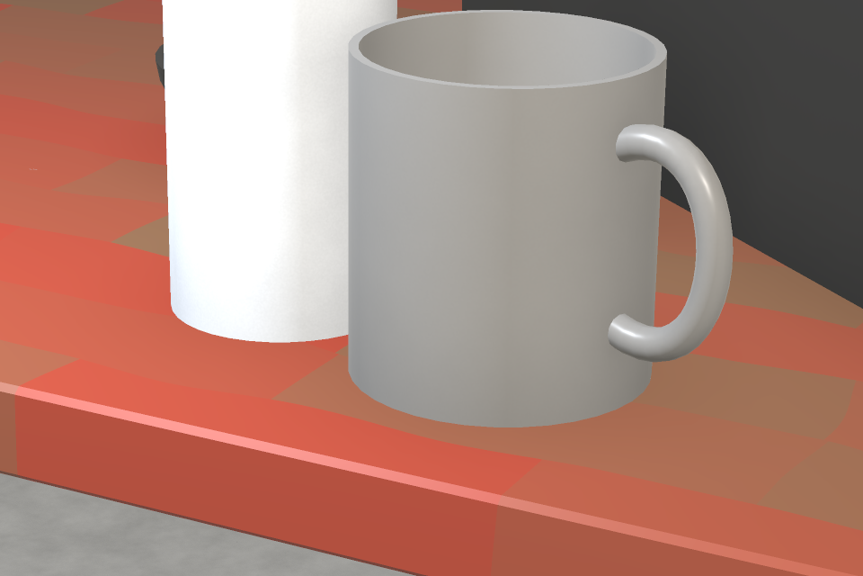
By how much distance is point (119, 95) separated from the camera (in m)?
0.98

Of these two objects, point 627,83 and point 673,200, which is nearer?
point 627,83

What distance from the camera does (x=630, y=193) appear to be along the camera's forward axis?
2.140 feet

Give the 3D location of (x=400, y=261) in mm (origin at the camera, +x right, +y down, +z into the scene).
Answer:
(-9, -7, 654)

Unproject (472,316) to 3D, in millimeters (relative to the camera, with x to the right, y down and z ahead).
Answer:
(11, 8, 649)

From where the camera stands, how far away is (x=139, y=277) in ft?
2.54

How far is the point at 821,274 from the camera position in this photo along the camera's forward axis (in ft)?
2.54

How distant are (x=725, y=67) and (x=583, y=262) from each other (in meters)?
0.19

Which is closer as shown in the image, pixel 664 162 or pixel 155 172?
pixel 664 162

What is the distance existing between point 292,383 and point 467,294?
71mm

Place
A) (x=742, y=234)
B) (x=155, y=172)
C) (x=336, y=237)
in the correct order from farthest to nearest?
(x=155, y=172) > (x=742, y=234) > (x=336, y=237)

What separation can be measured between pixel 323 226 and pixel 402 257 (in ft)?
0.20

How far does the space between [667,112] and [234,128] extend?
0.21m

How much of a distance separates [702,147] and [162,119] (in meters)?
0.24

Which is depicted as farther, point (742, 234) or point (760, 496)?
point (742, 234)

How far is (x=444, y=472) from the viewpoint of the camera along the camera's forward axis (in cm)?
63.0

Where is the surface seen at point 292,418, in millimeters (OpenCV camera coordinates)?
(-40, 37, 664)

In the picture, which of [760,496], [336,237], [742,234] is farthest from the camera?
[742,234]

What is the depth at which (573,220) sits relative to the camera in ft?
2.11

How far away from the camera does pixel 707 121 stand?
0.83 meters

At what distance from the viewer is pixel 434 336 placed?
65.5 centimetres

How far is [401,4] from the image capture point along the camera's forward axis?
114.9 centimetres

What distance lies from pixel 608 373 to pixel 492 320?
41 millimetres
